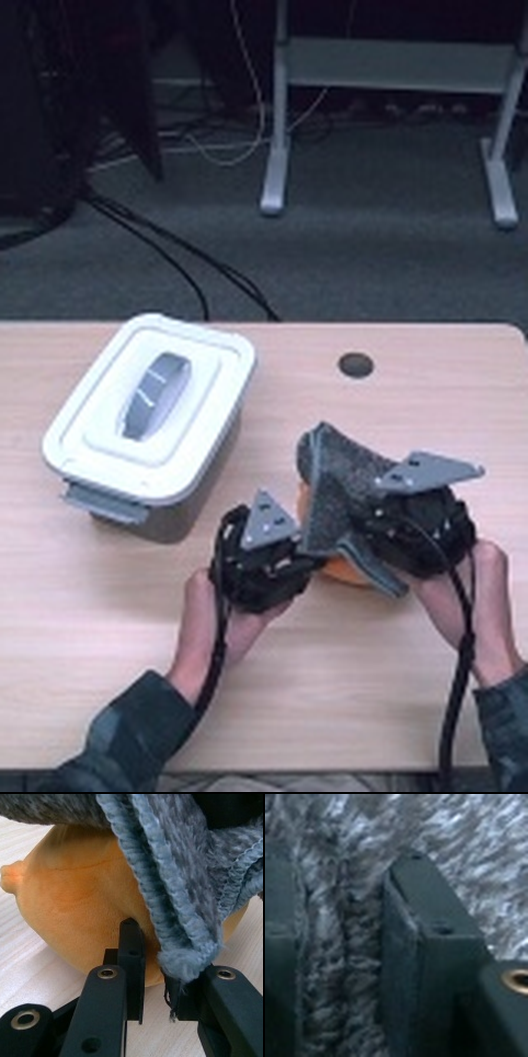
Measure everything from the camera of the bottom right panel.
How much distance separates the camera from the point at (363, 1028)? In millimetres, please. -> 99 millimetres
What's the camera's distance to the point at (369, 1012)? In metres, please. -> 0.099 metres
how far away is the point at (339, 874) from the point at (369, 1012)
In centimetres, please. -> 2.3 centimetres
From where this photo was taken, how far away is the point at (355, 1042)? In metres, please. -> 0.099 metres
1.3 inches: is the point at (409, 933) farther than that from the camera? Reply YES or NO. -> YES
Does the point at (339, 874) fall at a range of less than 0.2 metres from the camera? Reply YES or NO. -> YES
